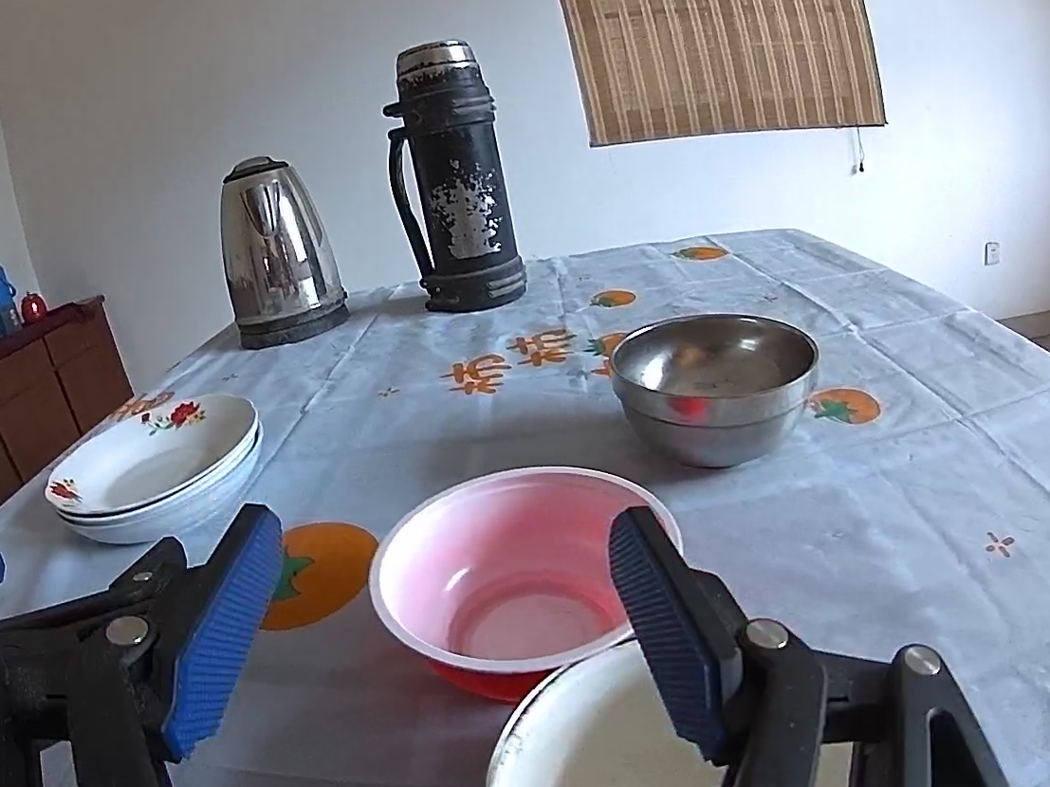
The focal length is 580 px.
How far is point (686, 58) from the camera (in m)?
1.678
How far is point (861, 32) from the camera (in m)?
1.467
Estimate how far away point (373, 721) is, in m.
0.199
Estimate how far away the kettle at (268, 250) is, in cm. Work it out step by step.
Actual span ~ 14.6 cm
Endpoints: (223, 261), (327, 237)
Span in pixels = sqrt((327 - 223)**2 + (261 - 237)**2) = 107 px
Depth = focal length * actual span / span in pixels = 580 * 14.6 / 107 = 79.1 cm
